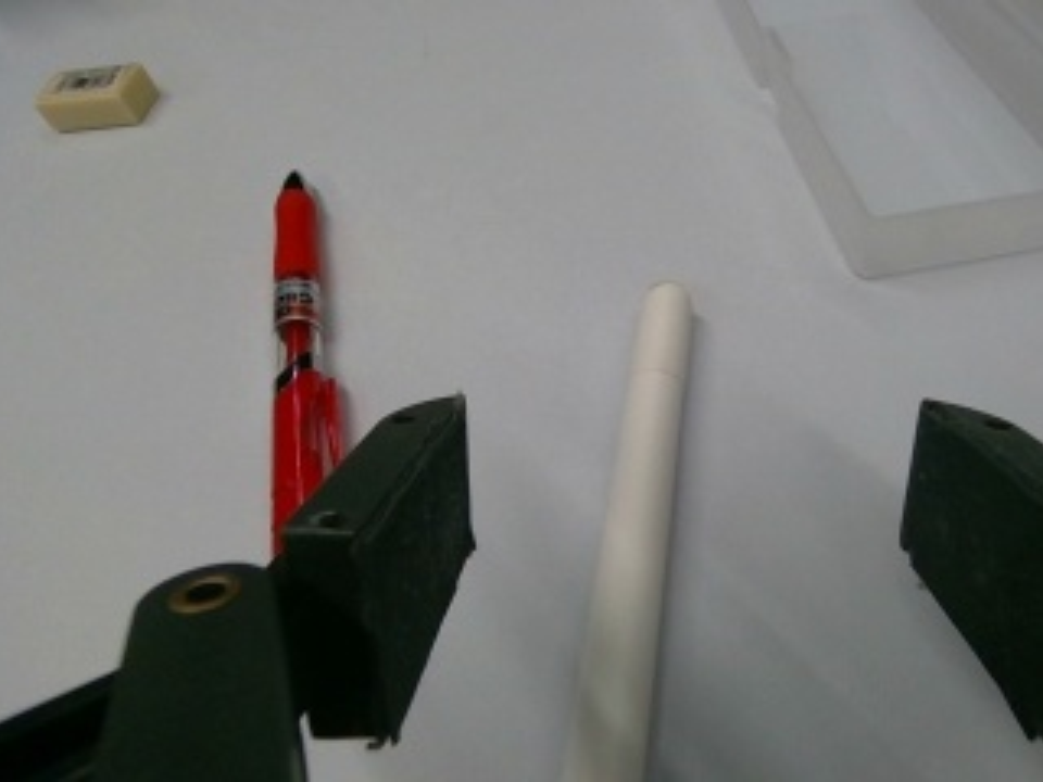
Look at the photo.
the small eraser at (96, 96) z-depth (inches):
10.0
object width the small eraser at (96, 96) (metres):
0.022
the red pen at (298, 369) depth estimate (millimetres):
166
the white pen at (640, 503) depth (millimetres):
137
